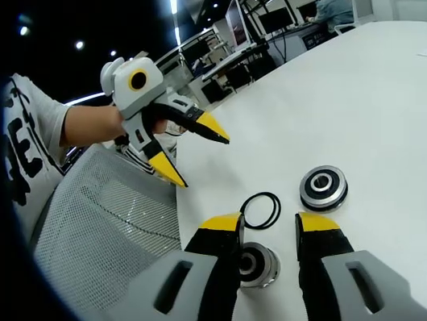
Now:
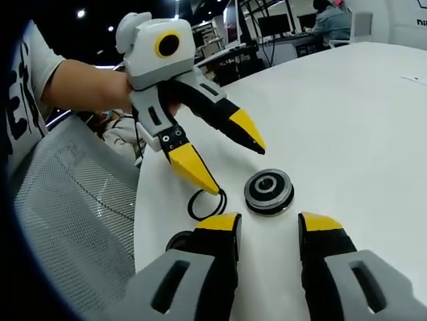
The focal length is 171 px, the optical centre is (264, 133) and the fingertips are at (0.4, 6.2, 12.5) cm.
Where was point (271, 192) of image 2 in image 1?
[328, 189]
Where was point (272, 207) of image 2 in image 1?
[329, 204]
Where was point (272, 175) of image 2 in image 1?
[327, 172]
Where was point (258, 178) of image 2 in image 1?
[312, 176]
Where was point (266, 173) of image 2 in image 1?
[320, 171]
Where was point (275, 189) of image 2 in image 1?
[331, 186]
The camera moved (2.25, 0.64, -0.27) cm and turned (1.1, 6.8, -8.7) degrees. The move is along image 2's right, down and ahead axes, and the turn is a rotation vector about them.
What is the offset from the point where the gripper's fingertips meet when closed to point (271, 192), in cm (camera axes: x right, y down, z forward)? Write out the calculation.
In image 1: (328, 189)
Lens distortion: too large to triangulate
Depth by eye: about 13.4 cm
Right of the camera: about 0.6 cm
Down from the camera: about 4.8 cm
From the fingertips = (right, down, depth) - fingertips = (0.6, 4.8, 13.4) - (0.4, 6.2, 12.5) = (0.2, -1.4, 0.9) cm
Between the fingers? maybe
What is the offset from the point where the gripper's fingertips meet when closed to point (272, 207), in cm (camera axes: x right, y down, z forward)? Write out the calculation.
In image 1: (329, 204)
Lens distortion: too large to triangulate
Depth by eye: about 12.8 cm
Right of the camera: about 0.7 cm
Down from the camera: about 5.9 cm
From the fingertips = (right, down, depth) - fingertips = (0.7, 5.9, 12.8) - (0.4, 6.2, 12.5) = (0.3, -0.3, 0.3) cm
Between the fingers? yes
